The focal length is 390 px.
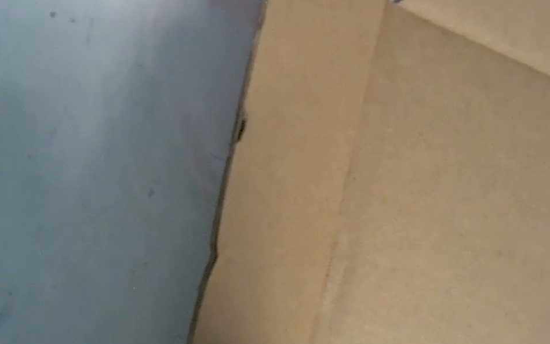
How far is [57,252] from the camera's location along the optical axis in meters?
0.084

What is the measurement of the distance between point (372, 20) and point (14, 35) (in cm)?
8.7

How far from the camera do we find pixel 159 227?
3.70 inches

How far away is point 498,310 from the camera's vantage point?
5.14 inches

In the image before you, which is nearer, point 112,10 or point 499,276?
point 112,10

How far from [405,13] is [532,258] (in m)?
0.082

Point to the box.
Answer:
[518, 282]

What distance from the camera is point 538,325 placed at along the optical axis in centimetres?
13.8

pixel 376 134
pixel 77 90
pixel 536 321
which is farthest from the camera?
pixel 536 321

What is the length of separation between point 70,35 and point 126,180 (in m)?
0.033

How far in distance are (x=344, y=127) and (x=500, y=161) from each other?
5.5 centimetres

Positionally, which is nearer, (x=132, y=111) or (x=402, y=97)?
(x=132, y=111)

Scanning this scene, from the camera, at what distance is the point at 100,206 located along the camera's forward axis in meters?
0.089

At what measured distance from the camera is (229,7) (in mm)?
106

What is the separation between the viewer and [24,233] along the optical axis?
0.081m

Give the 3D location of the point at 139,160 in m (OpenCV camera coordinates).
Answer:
(-0.034, -0.002, 0.093)

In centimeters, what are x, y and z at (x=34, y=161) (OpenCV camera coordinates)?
(-5.6, -0.2, 8.4)

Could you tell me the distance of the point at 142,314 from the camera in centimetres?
9.0
